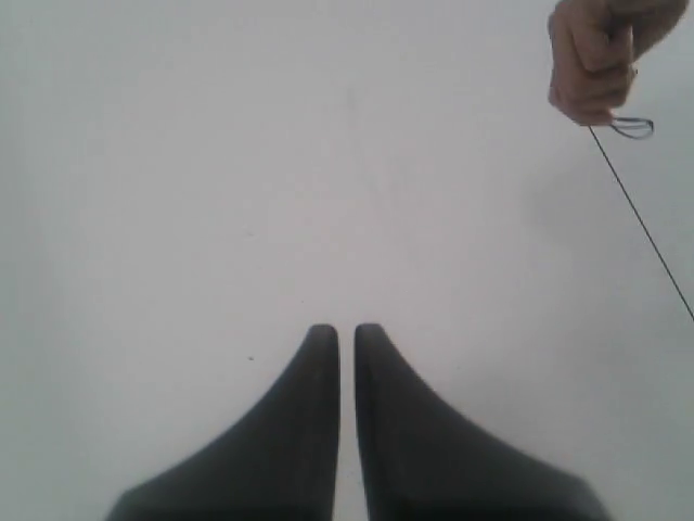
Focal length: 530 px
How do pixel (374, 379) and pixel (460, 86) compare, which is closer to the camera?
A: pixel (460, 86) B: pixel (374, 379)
B
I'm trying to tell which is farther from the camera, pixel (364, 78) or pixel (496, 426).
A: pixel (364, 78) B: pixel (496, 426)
A
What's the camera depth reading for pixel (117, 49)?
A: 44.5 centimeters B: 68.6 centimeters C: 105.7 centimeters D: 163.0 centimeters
A
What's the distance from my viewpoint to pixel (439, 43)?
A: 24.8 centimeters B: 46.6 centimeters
B
